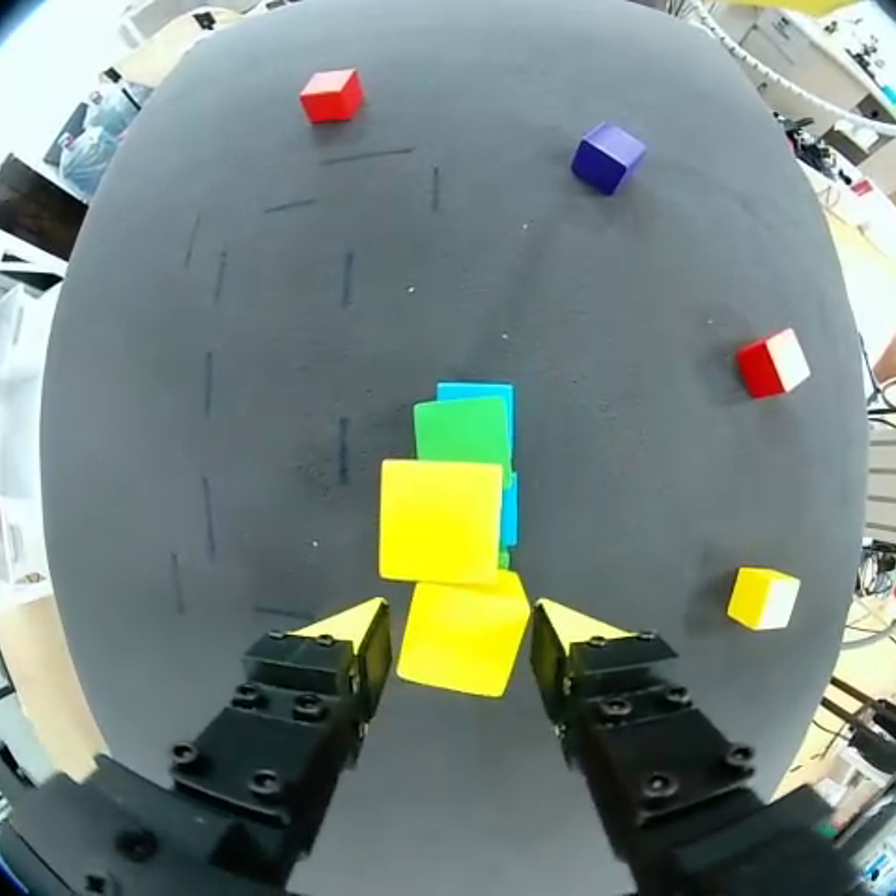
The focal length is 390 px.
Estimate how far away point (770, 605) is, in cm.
15.2
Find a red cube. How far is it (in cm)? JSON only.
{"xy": [771, 364], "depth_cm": 15.6}
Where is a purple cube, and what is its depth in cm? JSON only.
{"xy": [611, 150], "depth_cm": 15.4}
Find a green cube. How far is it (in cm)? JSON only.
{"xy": [465, 430], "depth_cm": 12.5}
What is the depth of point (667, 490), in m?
0.183
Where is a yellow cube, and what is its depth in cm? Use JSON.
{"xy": [764, 592], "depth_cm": 15.5}
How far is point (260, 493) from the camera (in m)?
0.185
